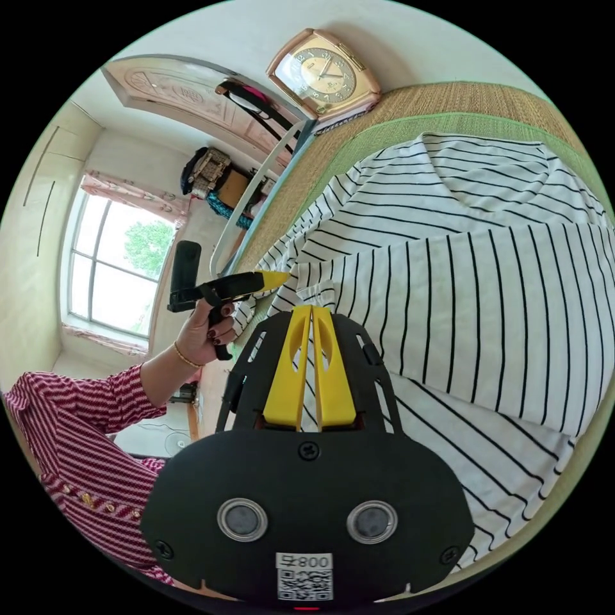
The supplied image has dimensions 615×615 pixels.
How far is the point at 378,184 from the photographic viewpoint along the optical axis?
8.76 inches

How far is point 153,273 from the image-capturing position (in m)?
1.993

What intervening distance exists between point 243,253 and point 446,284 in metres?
0.614

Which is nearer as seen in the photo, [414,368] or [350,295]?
[414,368]

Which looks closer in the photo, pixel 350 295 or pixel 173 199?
pixel 350 295

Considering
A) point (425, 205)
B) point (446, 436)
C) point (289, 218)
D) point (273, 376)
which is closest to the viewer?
point (273, 376)

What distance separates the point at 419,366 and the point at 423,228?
14.2cm

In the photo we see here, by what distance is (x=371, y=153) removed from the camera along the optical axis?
0.843ft

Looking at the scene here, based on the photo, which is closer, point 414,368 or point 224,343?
point 414,368

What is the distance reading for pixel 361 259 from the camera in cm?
20.9

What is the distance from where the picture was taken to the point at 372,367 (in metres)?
0.076

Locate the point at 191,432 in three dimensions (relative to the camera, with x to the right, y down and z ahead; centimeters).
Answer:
(-196.0, 200.4, 213.9)

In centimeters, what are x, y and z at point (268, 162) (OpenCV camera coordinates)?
(-16.5, -57.6, 54.6)

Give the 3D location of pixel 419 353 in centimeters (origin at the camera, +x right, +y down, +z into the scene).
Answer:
(9.4, 3.8, 13.5)

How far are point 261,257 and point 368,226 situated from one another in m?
0.329

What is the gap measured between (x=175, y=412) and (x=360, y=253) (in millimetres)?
3582

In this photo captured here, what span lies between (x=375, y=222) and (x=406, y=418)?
22.4 centimetres

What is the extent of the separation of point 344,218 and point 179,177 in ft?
8.225

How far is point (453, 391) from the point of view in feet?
0.345

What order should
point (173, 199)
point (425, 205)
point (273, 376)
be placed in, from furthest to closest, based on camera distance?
1. point (173, 199)
2. point (425, 205)
3. point (273, 376)

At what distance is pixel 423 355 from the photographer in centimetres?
13.2

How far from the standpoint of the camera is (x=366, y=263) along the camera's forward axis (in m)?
0.203

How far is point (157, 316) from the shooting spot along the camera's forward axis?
7.040 ft
